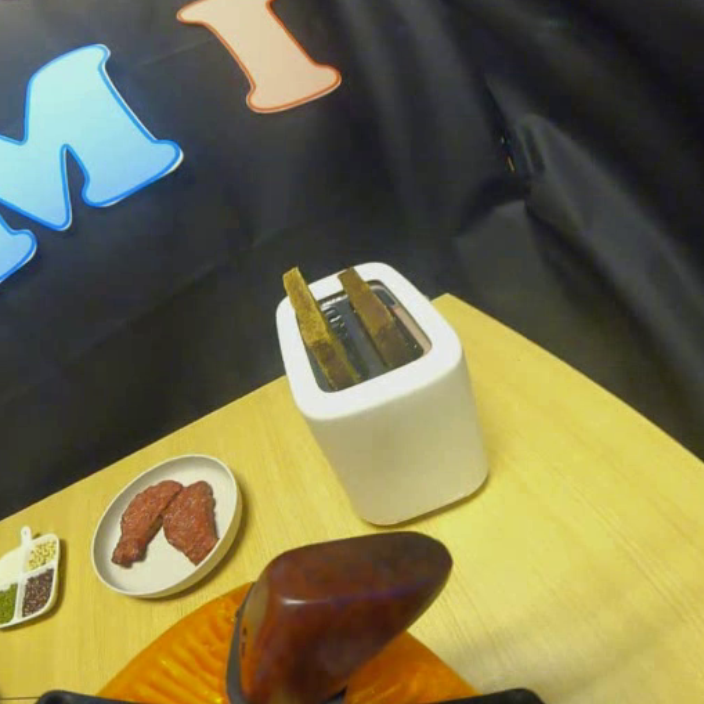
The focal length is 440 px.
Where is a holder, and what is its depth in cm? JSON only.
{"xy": [387, 408], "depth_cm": 26.6}
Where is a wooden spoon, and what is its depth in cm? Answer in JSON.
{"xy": [338, 617], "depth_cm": 6.6}
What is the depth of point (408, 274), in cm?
71.3
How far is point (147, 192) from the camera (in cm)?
52.8
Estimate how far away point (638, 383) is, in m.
0.600
